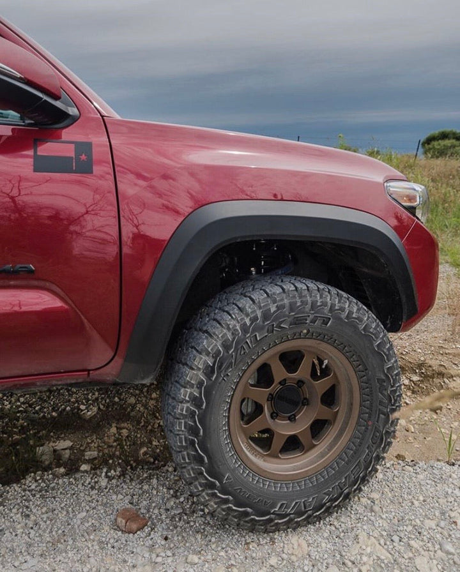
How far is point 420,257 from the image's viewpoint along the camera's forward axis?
2109 mm

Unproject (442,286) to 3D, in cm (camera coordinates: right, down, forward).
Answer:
(204, 1, 485)

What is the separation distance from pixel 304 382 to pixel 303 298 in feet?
1.24

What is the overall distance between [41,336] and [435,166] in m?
13.3

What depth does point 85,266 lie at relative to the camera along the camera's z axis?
169 centimetres

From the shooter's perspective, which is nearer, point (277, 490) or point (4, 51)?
point (4, 51)

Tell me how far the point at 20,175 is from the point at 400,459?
86.0 inches

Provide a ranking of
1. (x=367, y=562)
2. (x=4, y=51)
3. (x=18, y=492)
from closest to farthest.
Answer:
(x=4, y=51)
(x=367, y=562)
(x=18, y=492)

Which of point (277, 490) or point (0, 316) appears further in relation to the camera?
point (277, 490)

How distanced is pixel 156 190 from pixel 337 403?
1.12 meters

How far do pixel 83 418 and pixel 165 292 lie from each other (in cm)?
142

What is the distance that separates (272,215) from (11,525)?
1599 mm

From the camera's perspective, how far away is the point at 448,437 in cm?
285

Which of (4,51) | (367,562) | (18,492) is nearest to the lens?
(4,51)

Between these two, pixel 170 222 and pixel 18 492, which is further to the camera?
pixel 18 492

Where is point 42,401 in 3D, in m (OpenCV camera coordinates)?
(-1.09, 0.67, 2.95)

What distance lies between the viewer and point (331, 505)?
79.7 inches

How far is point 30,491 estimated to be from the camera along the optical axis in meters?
2.23

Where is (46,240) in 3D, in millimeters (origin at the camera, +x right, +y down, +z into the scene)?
(-594, -148, 1635)

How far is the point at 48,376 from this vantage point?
5.99ft

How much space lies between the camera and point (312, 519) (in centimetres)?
201

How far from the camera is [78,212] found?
1636 mm

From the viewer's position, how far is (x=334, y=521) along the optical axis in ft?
6.72
